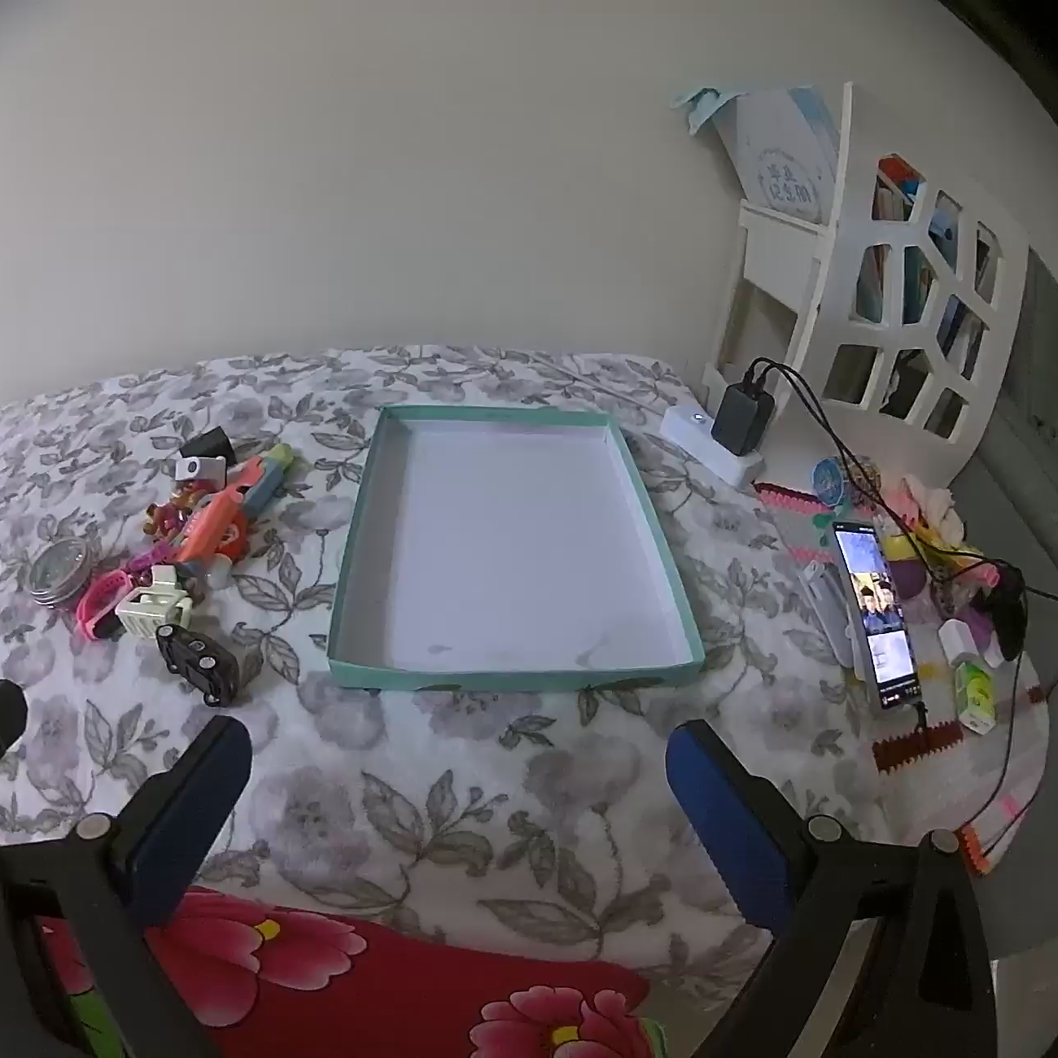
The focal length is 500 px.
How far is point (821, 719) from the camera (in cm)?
27.7
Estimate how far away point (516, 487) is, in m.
0.433
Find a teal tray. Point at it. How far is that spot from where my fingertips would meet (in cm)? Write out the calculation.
Where the fingertips would meet: pixel (458, 712), depth ≈ 12.9 cm
Teal tray: pixel (658, 536), depth ≈ 36.3 cm
Ahead = object depth - fingertip depth = 36.3 - 12.9 = 23.4 cm
Right of the fingertips ≈ 15.6 cm
Down from the fingertips ≈ -6.5 cm
Distance = sqrt(ahead^2 + right^2 + down^2) = sqrt(23.4^2 + 15.6^2 + (-6.5)^2) = 28.9 cm
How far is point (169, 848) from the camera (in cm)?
6.9
